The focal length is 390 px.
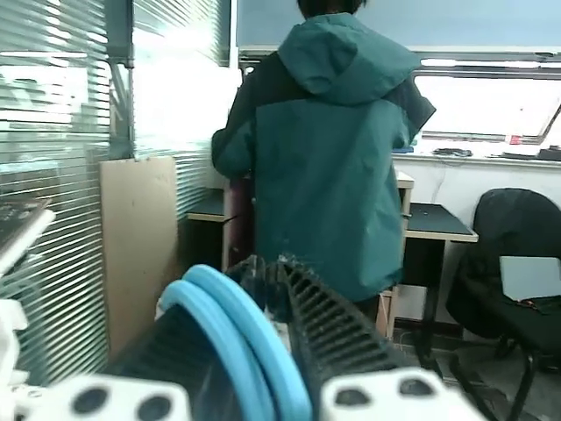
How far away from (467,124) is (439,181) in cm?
33.3

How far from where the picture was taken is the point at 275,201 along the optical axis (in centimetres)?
93.3

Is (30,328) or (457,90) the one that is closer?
(30,328)

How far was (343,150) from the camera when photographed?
84.7 centimetres

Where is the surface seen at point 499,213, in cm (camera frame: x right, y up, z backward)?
(97.8, -1.3, -184.4)

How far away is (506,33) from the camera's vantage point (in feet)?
5.762

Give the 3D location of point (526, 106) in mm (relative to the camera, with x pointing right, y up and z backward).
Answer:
(1188, 521, -1982)

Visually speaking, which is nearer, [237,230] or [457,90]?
[237,230]

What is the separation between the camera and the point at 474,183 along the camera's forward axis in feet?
6.587

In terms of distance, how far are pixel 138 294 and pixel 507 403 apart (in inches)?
61.62

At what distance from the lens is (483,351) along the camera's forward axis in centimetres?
204.1

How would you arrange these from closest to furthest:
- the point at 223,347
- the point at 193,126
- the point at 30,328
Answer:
the point at 223,347
the point at 30,328
the point at 193,126

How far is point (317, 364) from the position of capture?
85mm

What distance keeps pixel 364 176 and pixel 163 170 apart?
2.442 ft

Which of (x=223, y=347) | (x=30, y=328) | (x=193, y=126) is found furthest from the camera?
(x=193, y=126)

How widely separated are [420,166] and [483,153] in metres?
0.327

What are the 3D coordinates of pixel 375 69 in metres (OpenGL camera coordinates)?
(0.171, 0.277, -0.778)

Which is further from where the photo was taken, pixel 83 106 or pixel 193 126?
pixel 193 126

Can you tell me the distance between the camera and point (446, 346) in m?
2.079

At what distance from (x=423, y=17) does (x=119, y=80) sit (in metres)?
1.389

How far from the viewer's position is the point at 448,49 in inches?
71.33

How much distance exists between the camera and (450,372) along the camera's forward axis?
1887 mm

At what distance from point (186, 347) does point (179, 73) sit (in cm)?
145.7
